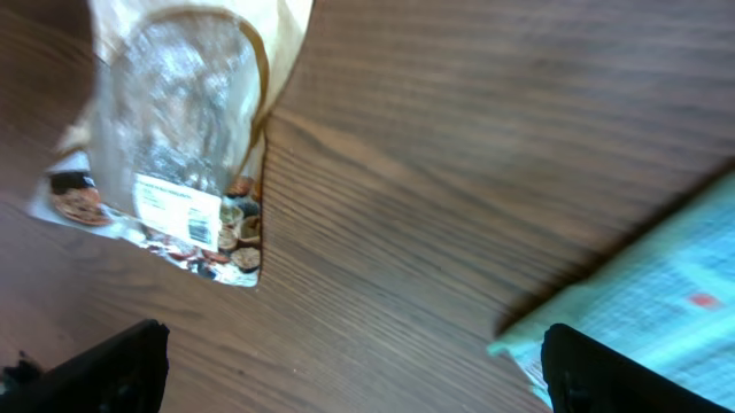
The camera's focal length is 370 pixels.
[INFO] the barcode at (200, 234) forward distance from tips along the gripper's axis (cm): 12
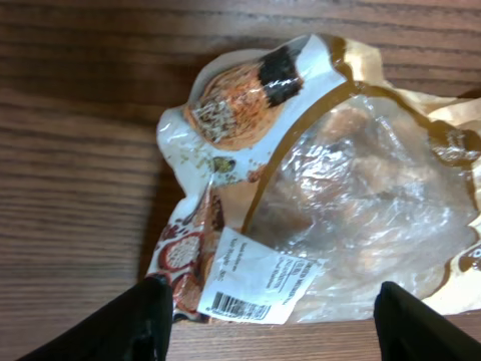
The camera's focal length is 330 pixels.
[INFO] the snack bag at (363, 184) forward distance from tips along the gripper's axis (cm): 5
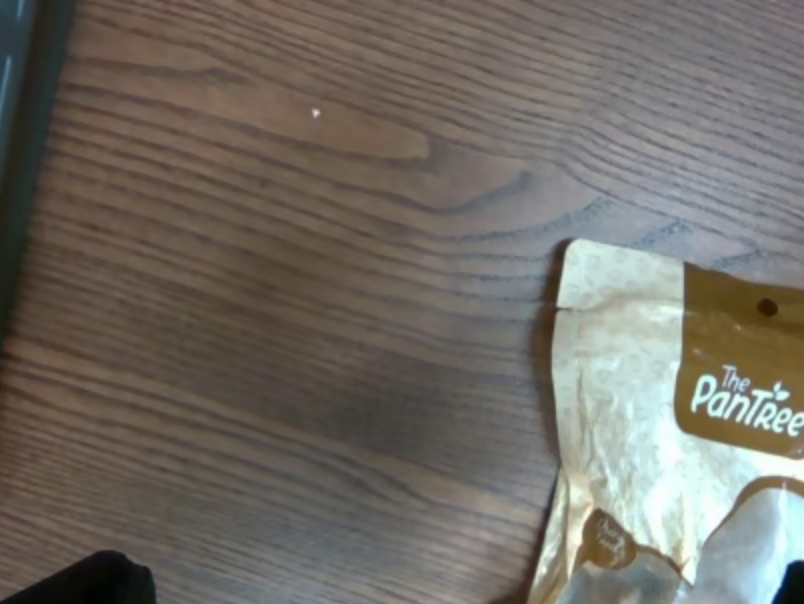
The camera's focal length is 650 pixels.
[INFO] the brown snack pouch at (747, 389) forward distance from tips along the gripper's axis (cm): 13
